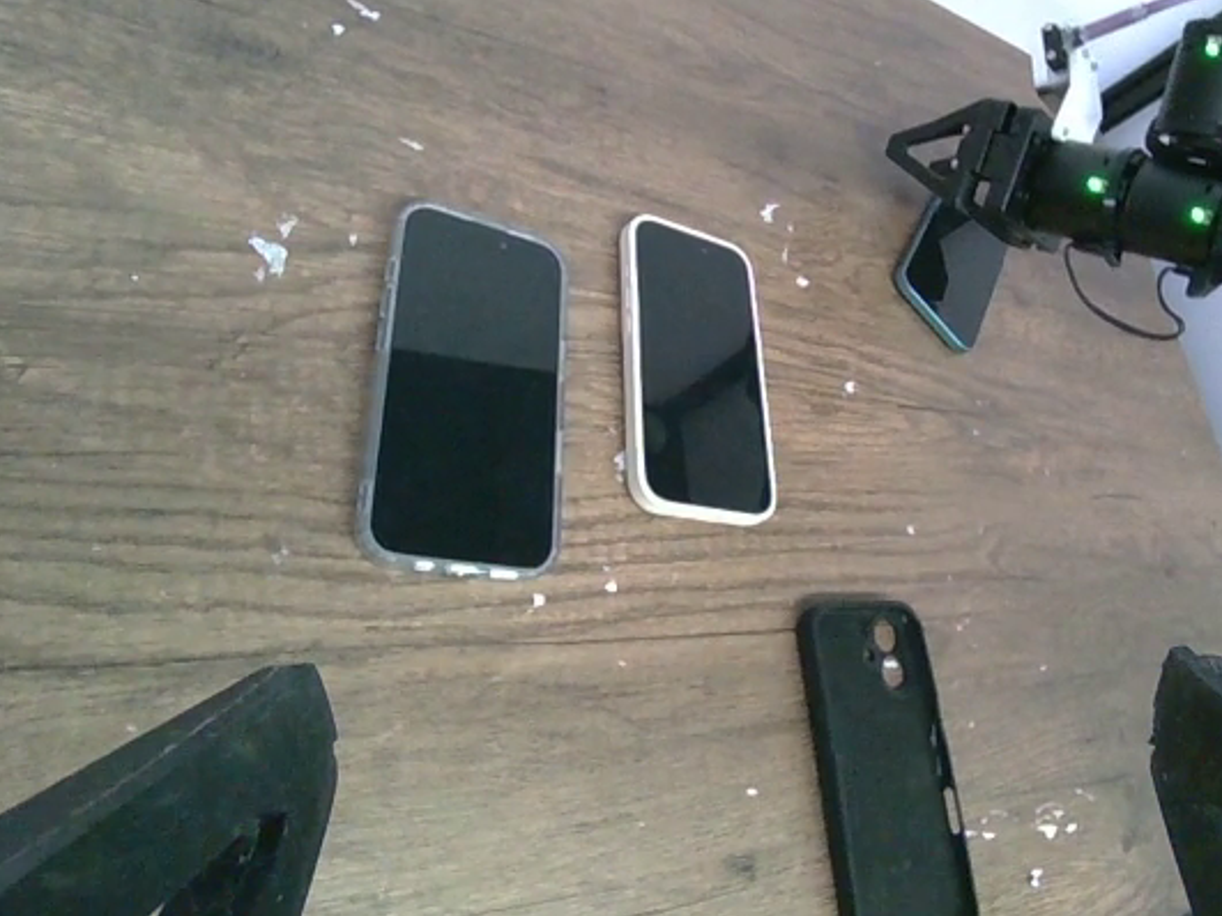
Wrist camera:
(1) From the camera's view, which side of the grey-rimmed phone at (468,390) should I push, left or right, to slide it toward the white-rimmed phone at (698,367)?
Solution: left
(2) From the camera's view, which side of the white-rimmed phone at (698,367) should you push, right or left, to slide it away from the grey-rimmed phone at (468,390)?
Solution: left
